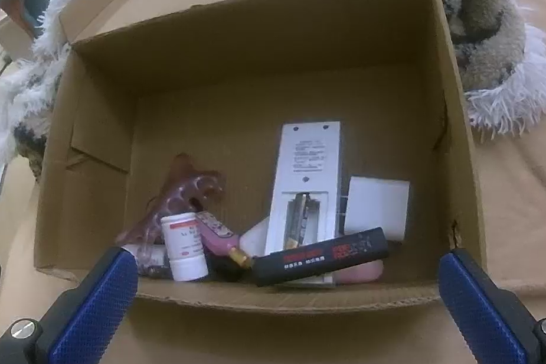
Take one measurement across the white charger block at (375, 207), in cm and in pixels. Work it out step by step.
Actual size ≈ 4.1 cm
Endpoints: (347, 203), (406, 212)
Size in pixels = √((406 - 347)² + (212 - 203)²) = 60 px
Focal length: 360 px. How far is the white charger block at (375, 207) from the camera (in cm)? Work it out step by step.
Depth = focal length × actual size / size in pixels = 360 × 4.1 / 60 = 24.6 cm
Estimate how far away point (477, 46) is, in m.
0.284
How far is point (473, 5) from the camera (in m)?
0.308
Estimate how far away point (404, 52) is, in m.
0.273
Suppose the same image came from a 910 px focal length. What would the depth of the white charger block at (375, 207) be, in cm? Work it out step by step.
Depth = focal length × actual size / size in pixels = 910 × 4.1 / 60 = 62.2 cm
